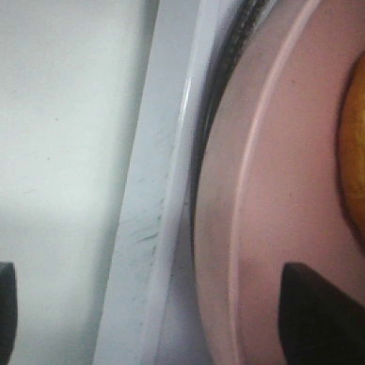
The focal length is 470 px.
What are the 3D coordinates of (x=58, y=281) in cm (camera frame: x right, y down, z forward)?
(-5.0, 4.0, 18.7)

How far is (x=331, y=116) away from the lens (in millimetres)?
182

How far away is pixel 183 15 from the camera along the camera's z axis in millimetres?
161

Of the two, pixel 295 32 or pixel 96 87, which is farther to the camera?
pixel 96 87

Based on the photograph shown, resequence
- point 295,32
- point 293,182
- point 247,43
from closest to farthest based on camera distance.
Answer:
point 295,32, point 247,43, point 293,182

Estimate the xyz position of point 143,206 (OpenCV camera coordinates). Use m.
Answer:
(-0.014, 0.008, 0.165)

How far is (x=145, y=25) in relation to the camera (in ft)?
0.649

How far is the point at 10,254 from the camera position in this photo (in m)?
0.174

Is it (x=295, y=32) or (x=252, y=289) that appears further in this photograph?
(x=252, y=289)

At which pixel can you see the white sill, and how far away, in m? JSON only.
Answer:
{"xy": [150, 202], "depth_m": 0.162}

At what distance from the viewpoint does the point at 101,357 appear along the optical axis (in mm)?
173

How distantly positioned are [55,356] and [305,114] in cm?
13.6

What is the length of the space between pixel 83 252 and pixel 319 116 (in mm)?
107

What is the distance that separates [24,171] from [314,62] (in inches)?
4.51

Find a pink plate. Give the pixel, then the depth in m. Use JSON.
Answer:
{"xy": [278, 210], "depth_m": 0.176}

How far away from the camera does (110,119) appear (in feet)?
0.633

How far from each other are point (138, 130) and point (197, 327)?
0.075 m

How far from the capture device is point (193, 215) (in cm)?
15.8

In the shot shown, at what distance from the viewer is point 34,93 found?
173 mm
